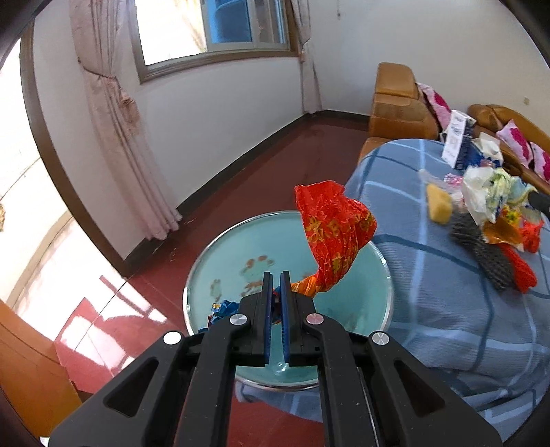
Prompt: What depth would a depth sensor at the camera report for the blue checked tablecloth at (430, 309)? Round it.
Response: Depth: 15 cm.

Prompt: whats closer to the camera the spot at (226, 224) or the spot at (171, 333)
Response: The closer one is the spot at (171, 333).

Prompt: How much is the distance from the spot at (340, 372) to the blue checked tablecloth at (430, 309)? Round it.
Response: The distance is about 18 cm.

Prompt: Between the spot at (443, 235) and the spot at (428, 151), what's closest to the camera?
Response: The spot at (443, 235), it seems.

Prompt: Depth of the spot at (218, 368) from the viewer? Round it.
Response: 5 cm.

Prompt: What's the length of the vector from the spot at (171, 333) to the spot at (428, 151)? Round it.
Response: roughly 57 cm

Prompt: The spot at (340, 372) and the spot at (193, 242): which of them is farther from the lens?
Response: The spot at (193, 242), by depth.

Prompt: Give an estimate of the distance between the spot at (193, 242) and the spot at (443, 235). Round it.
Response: Just about 114 cm.

